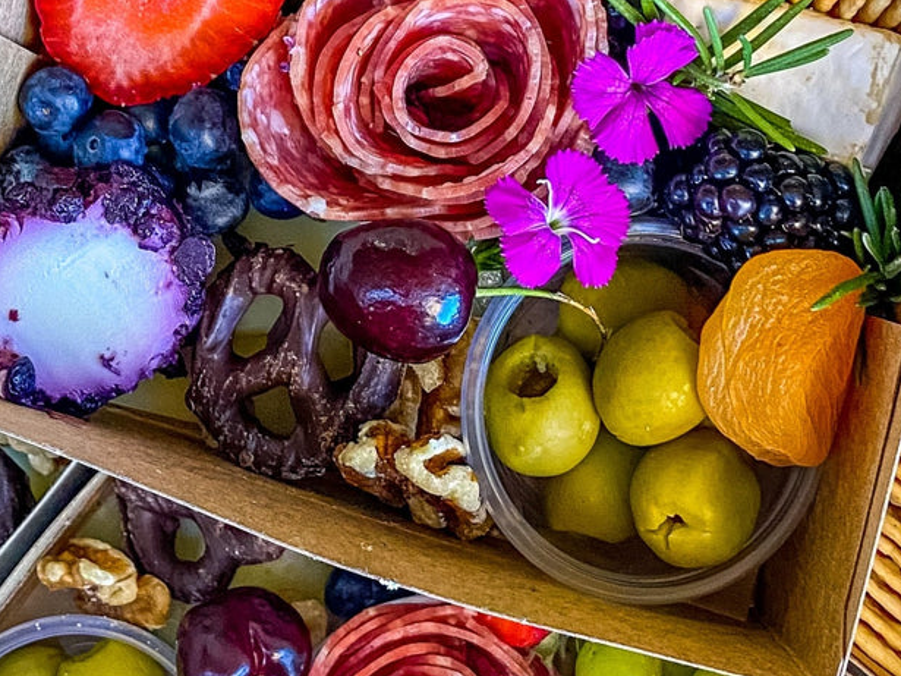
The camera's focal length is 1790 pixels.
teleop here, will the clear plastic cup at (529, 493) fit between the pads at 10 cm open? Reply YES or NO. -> YES.
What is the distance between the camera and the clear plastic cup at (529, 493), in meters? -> About 0.310 m.
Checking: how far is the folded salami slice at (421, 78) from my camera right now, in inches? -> About 11.7 in.
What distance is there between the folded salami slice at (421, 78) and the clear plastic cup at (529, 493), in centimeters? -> About 7.5 cm.
